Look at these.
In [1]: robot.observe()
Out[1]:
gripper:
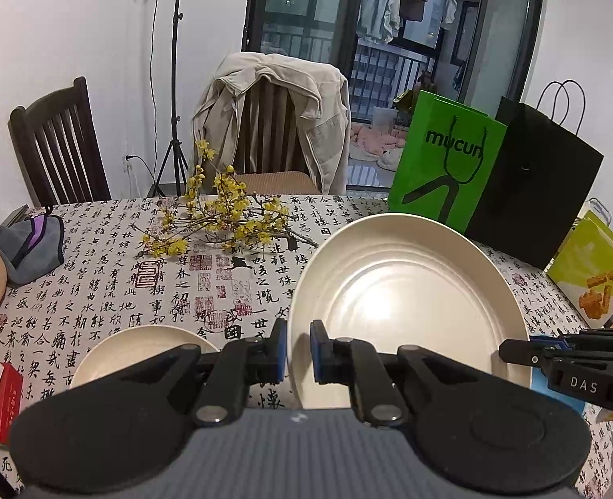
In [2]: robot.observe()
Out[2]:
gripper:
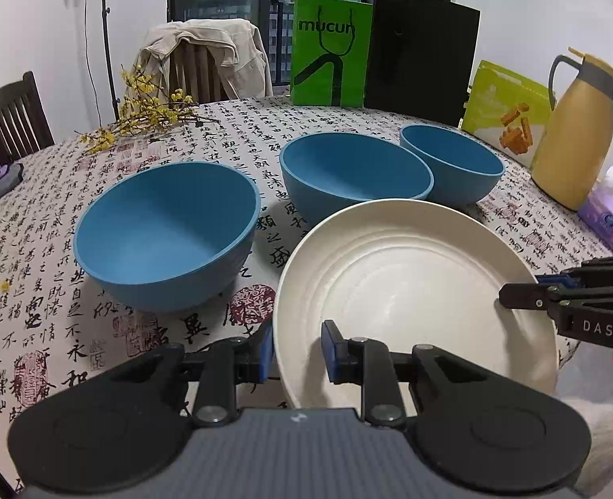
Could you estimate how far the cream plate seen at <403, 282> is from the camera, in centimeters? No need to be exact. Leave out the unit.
20
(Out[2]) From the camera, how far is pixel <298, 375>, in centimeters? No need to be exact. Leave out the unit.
15
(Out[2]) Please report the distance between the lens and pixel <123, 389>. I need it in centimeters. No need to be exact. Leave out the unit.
6
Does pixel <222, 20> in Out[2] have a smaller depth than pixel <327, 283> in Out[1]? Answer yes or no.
no
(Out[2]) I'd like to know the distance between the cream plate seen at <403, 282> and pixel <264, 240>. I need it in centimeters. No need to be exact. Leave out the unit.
15
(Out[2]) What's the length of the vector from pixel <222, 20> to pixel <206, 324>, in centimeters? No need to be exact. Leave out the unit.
137
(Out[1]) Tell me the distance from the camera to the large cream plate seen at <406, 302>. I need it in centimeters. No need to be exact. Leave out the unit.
21
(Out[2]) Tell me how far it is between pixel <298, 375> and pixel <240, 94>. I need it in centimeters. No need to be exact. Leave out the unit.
133
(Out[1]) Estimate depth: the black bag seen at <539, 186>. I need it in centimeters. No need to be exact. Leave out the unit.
49
